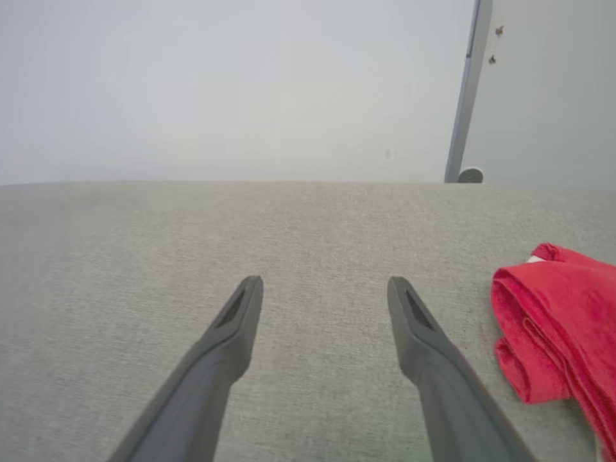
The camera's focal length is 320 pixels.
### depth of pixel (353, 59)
17.8 inches

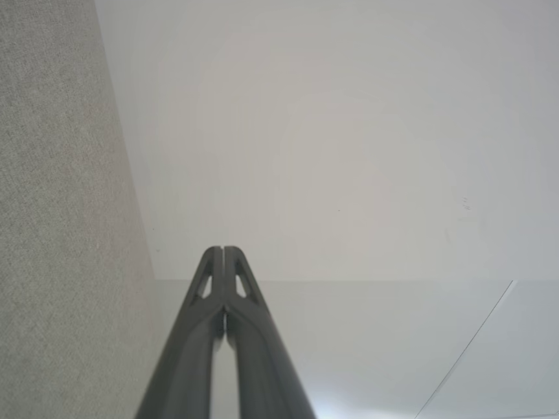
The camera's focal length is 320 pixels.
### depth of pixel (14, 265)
6.3 inches

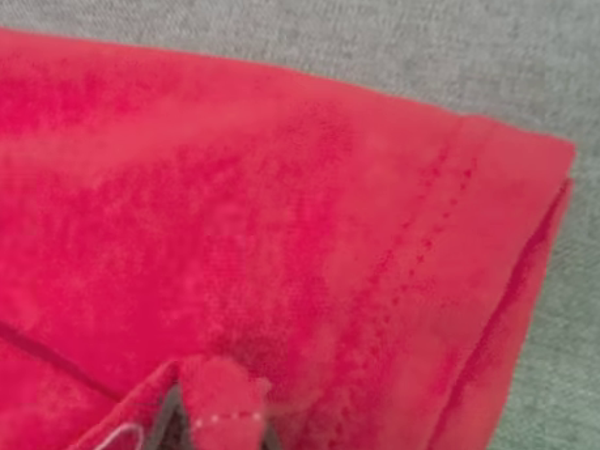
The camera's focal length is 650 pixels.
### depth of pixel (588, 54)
5.1 inches

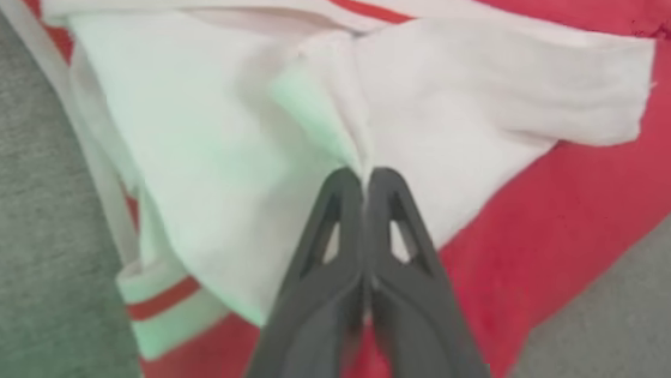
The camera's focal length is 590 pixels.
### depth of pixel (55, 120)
5.0 inches

